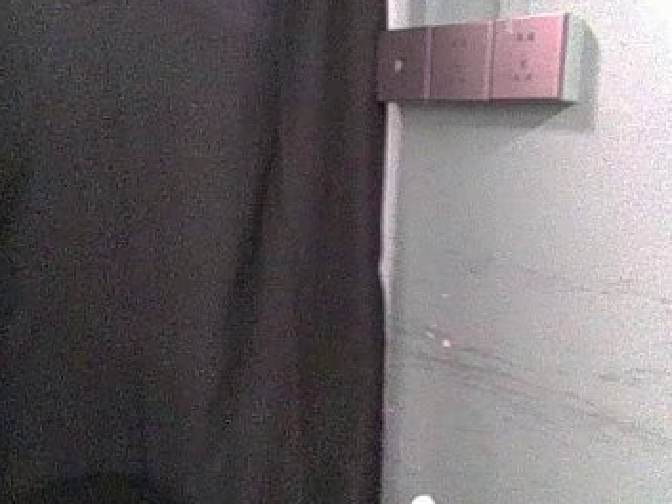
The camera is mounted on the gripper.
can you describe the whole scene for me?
a dark curtain hangs over the left side, next to a pale grey-white wall with some dark scuff marks on it. near the top of the wall there's a row of pinkish panels with socket holes. the picture is pretty grainy overall.
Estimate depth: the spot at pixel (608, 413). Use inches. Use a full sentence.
From the lens, the spot at pixel (608, 413) is about 30.7 inches away.
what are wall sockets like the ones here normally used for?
they're used for plugging in electrical devices to give them power.
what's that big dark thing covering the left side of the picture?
it looks like a dark curtain hanging down in folds.
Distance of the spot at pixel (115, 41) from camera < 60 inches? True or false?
true
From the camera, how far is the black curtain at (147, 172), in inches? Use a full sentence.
The estimated depth of the black curtain at (147, 172) from the camera is 34.9 inches.
